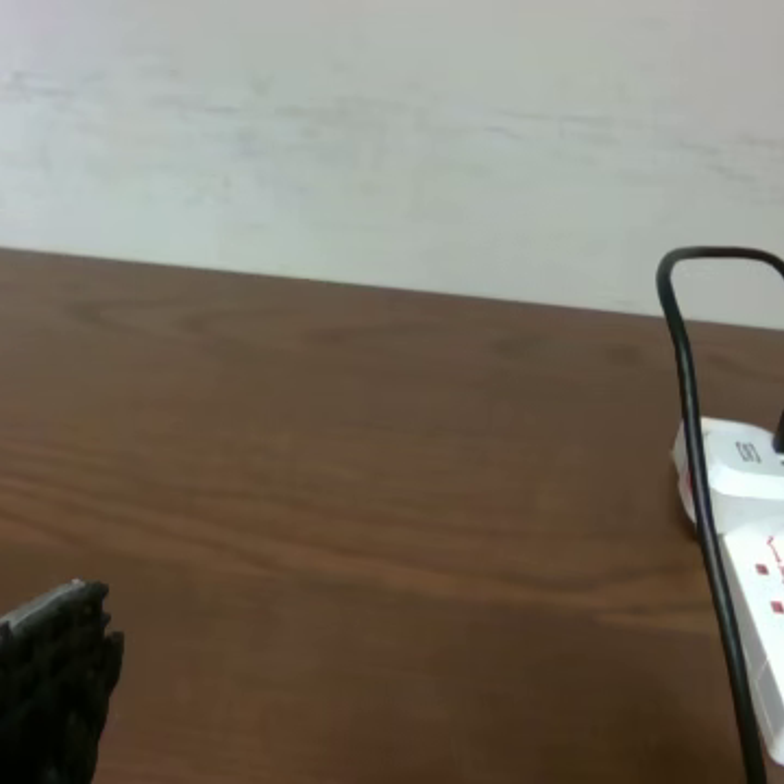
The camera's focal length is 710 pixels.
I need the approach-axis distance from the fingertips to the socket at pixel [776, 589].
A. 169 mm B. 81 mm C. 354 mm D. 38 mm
A.
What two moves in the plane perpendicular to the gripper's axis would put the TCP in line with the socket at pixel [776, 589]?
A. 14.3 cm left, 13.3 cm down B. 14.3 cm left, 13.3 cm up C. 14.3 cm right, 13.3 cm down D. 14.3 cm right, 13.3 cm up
C.
